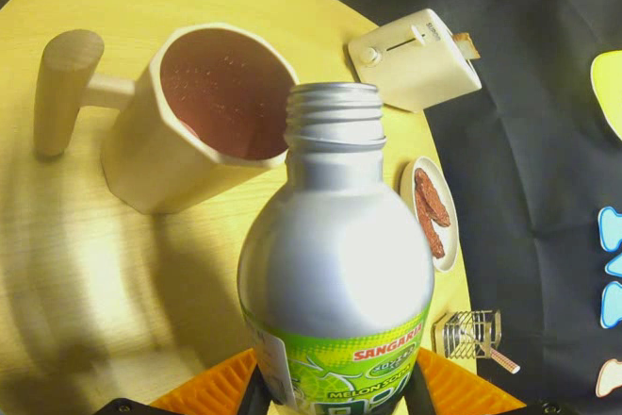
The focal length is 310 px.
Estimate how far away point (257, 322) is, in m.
0.086
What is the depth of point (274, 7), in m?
0.358
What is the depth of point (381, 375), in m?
0.091
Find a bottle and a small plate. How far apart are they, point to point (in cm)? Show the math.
Bottle: at (336, 275), depth ≈ 7.6 cm
Small plate: at (450, 238), depth ≈ 52.3 cm
Gap in the image plane ≈ 19.6 cm
Depth gap = 52.3 − 7.6 = 44.7 cm
Distance = √(gap in the image plane² + depth gap²) = √(19.6² + 44.7²) = 48.8 cm
